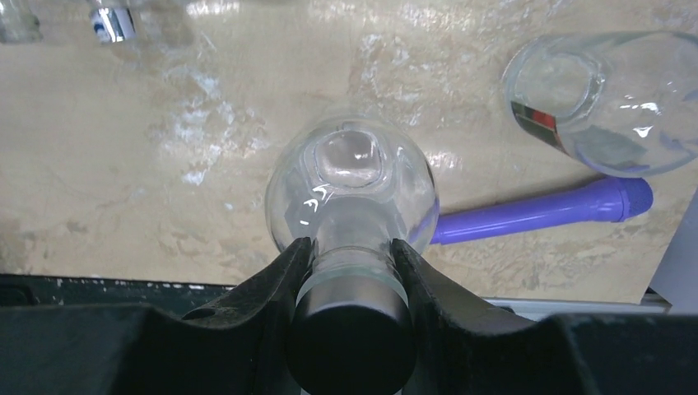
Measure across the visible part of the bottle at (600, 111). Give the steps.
Physical size: about 9.8 cm
Edges: (600, 34), (600, 172)
Size in the image = 172 - 34 = 138 px
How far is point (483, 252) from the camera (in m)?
0.428
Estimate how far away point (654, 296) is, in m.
0.467
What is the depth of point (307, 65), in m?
0.340
